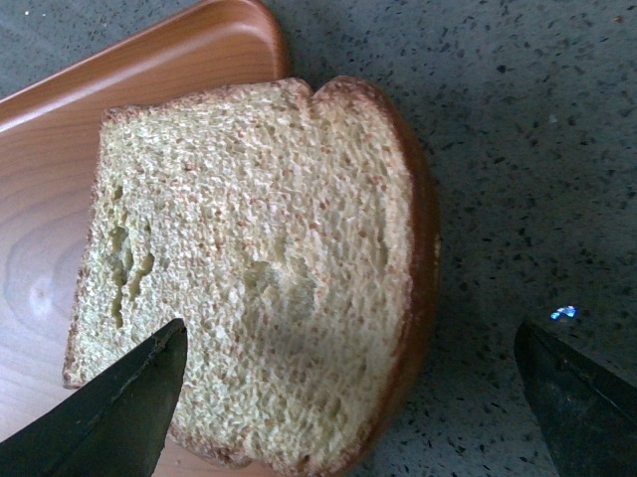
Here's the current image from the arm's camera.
Q: Depth estimate for the full slice at <249, 267>, please. In millimeters, please. Number only.
A: 110
